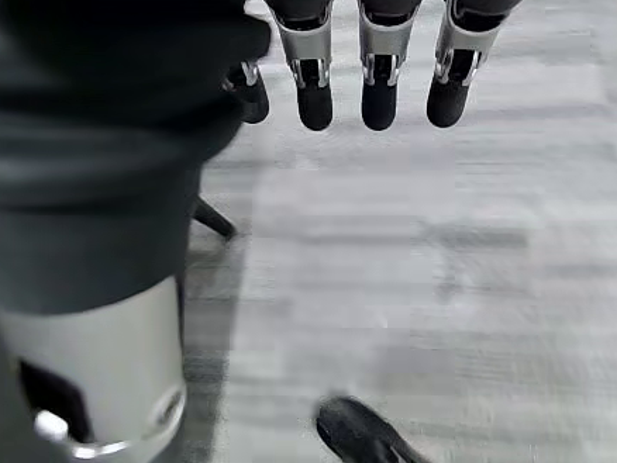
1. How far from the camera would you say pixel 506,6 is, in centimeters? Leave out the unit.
10.2
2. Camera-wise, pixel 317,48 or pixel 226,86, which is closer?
pixel 226,86
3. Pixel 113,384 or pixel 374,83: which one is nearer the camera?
pixel 113,384
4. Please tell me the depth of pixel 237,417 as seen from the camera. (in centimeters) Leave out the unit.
62.5
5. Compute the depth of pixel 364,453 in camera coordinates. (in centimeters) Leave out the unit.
50.1
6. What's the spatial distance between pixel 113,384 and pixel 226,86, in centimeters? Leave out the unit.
5.1
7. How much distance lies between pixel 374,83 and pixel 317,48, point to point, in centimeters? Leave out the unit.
4.0
